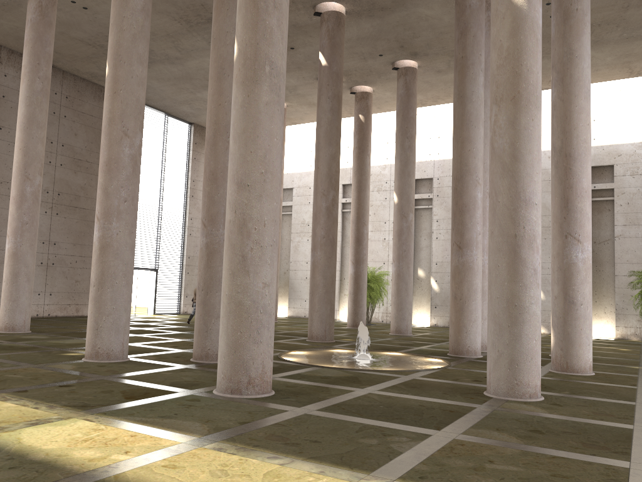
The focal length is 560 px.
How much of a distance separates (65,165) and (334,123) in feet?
43.3

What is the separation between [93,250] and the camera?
431 inches

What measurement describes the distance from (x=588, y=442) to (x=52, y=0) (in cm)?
1812

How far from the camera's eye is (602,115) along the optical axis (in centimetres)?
2416

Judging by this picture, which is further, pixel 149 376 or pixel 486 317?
pixel 486 317

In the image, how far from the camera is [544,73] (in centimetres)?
2217

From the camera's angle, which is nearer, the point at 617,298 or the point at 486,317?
the point at 486,317

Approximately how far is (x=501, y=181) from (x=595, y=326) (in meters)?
18.0

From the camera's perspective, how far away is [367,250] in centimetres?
2393

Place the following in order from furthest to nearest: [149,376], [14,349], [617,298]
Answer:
[617,298], [14,349], [149,376]

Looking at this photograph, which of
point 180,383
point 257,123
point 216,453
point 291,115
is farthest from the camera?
point 291,115

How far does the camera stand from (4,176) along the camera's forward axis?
21.6 meters

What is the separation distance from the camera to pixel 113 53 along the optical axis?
11.2 m

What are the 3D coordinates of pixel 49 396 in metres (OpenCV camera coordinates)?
(-3.53, 2.03, 7.24)

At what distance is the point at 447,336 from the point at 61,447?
1768 cm

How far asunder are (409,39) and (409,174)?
4833mm

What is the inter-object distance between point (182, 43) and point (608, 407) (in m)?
18.6

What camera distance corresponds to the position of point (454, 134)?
14734mm

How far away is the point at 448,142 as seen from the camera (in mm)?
27541

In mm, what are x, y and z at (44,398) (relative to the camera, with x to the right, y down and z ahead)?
(-3530, 2016, 7107)

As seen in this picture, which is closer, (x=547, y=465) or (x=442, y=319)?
(x=547, y=465)

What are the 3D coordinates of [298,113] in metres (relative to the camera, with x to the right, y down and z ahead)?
(-1.14, -6.50, 28.48)

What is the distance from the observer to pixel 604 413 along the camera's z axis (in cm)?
752
